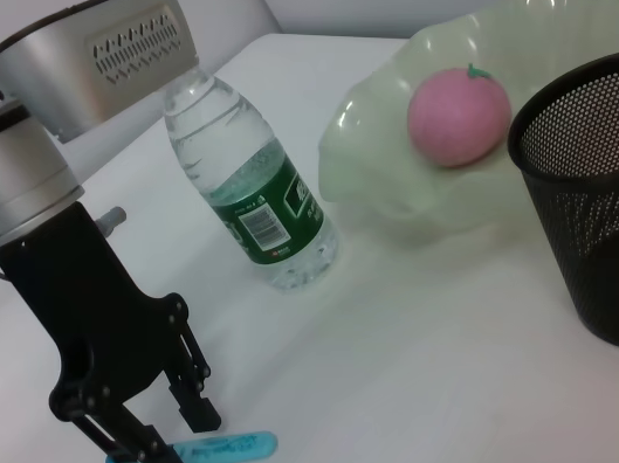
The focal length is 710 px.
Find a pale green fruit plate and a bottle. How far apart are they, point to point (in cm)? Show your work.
Pale green fruit plate: pixel (542, 33), depth: about 48.2 cm
Bottle: pixel (233, 158), depth: about 41.9 cm
Difference across the image: about 22.4 cm
Depth difference = 48.2 - 41.9 = 6.3 cm
Distance = sqrt(difference across the image^2 + depth difference^2) = sqrt(22.4^2 + 6.3^2) = 23.3 cm
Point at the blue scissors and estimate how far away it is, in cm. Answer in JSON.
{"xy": [212, 451], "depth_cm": 39.5}
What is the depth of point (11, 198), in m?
0.303
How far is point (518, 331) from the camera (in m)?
0.358
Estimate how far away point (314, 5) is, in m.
0.790
